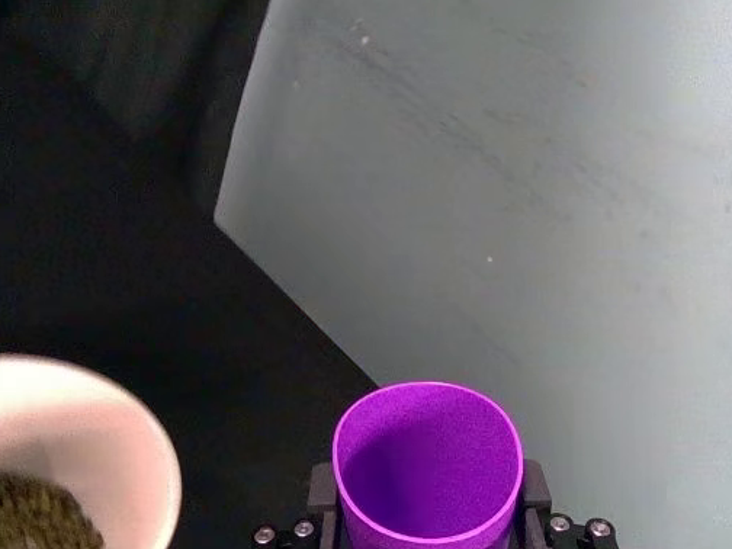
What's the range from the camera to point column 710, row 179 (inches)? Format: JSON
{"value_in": 22.1}
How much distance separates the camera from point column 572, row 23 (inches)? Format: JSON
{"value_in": 24.3}
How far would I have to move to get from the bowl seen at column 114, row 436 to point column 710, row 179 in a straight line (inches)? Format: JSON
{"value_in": 22.7}
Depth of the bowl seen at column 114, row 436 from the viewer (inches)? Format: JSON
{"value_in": 11.0}
